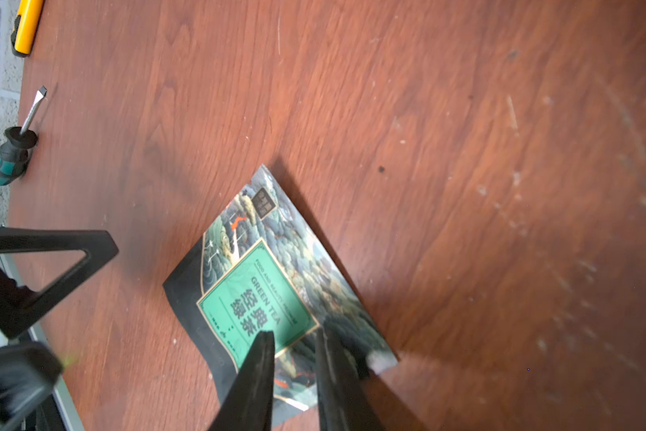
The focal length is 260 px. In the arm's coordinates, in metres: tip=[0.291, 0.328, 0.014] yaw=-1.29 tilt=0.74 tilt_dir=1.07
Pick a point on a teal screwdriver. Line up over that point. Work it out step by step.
Teal screwdriver: pixel (10, 160)
Where the gripper would land: (309, 338)
Offset right in the image ≈ -0.408 m
Offset up in the image ≈ 0.095 m
Image right, in the arm's axes = (cos(yaw), sin(yaw)) = (cos(-1.29), sin(-1.29)) = (0.277, -0.961)
Image up, in the arm's axes = (-sin(yaw), cos(yaw)) = (0.961, 0.277)
Move = offset right * image right + offset up * image up = -0.408 * (0.277, -0.961) + 0.095 * (0.961, 0.277) = (-0.022, 0.418) m
Target = tip + move = (0.291, 0.328) + (-0.022, 0.418) = (0.269, 0.746) m
Distance to move = sqrt((-0.022)^2 + 0.418^2) = 0.419 m
Already lined up (within 0.02 m)? 0.419 >= 0.02, so no
